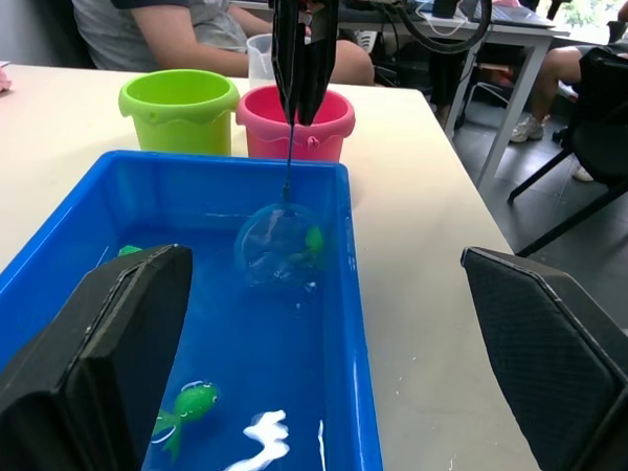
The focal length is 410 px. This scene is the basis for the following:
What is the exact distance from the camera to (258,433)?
0.218m

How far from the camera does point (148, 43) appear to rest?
2.910 feet

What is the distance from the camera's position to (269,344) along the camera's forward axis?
10.43 inches

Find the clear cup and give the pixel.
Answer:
(259, 60)

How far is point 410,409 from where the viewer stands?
0.243m

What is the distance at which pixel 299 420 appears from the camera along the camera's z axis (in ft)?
0.744

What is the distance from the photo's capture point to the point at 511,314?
80mm

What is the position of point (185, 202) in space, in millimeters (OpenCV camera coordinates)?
(-107, -27, 345)

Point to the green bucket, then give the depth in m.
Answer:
(179,108), 0.384 m

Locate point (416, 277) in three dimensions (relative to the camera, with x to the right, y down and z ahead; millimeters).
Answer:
(84, 35, 341)

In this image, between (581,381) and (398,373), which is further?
(398,373)

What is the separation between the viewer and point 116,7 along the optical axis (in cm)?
83.5

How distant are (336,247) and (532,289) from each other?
0.622 feet

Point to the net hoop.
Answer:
(278, 246)

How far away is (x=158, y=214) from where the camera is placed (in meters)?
0.349

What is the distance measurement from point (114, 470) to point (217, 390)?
18.1 centimetres

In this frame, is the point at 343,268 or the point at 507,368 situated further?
the point at 343,268

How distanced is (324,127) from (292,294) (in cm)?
16.4

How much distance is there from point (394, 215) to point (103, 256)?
270mm

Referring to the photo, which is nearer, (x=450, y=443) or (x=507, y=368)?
(x=507, y=368)
